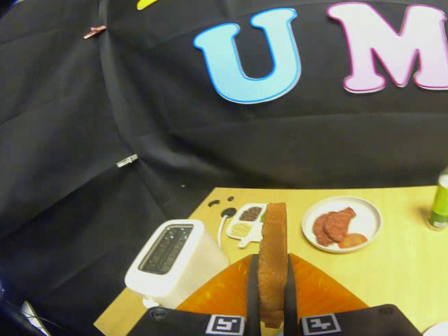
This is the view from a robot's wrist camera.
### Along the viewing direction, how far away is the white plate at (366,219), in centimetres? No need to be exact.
47 centimetres.

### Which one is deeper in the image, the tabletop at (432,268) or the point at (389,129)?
The point at (389,129).

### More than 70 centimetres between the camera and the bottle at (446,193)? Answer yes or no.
No.

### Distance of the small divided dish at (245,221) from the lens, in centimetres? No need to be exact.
62 centimetres.

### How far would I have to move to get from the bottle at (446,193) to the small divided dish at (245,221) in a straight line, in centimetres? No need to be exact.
52 centimetres.

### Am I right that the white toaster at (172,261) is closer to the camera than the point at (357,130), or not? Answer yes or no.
Yes.

